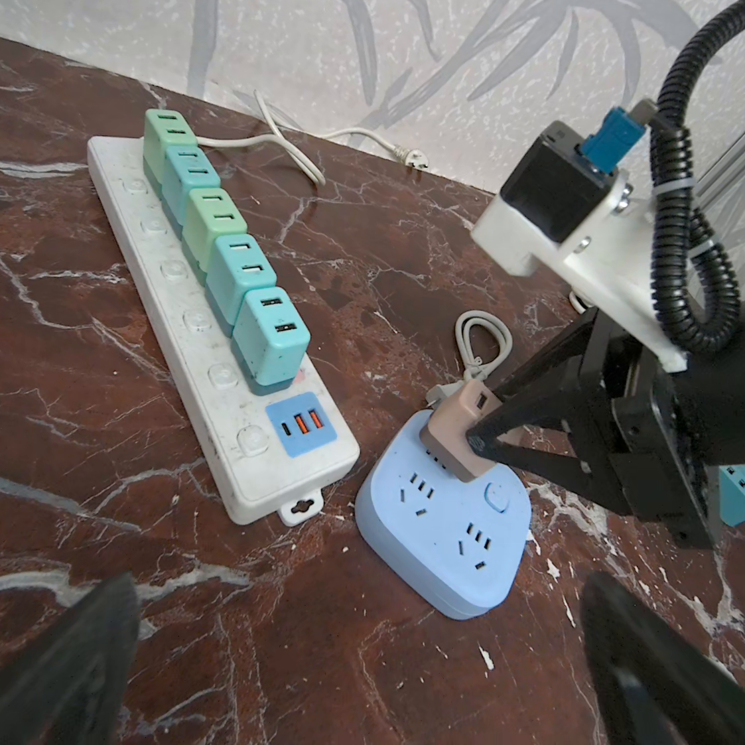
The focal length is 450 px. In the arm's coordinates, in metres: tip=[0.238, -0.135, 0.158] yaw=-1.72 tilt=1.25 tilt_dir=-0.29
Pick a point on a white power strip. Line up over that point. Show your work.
White power strip: pixel (192, 362)
Where the gripper would land: (218, 706)
Offset right in the picture ≈ -0.050 m
Offset up in the picture ≈ 0.145 m
Picture right, in the arm's axes = (cos(yaw), sin(yaw)) = (cos(-1.72), sin(-1.72)) = (-0.149, -0.989)
Picture up, in the arm's axes = (-sin(yaw), cos(yaw)) = (0.989, -0.149)
Move = offset right × picture right + offset up × picture up = -0.050 × (-0.149, -0.989) + 0.145 × (0.989, -0.149) = (0.151, 0.028) m
Target = tip + move = (0.238, -0.135) + (0.151, 0.028) = (0.389, -0.107) m
Length of the move = √(0.151² + 0.028²) = 0.154 m
Lined up before moving (within 0.02 m)? 0.154 ≥ 0.02, so no
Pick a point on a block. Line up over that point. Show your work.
Block: pixel (462, 432)
Where the gripper would land: (218, 706)
Offset right in the picture ≈ 0.099 m
Offset up in the picture ≈ 0.111 m
Picture right, in the arm's axes = (cos(yaw), sin(yaw)) = (cos(-1.72), sin(-1.72)) = (-0.149, -0.989)
Picture up, in the arm's axes = (-sin(yaw), cos(yaw)) = (0.989, -0.149)
Move = offset right × picture right + offset up × picture up = 0.099 × (-0.149, -0.989) + 0.111 × (0.989, -0.149) = (0.095, -0.114) m
Target = tip + move = (0.238, -0.135) + (0.095, -0.114) = (0.333, -0.249) m
Length of the move = √(0.095² + (-0.114)²) = 0.148 m
Lined up before moving (within 0.02 m)? 0.148 ≥ 0.02, so no
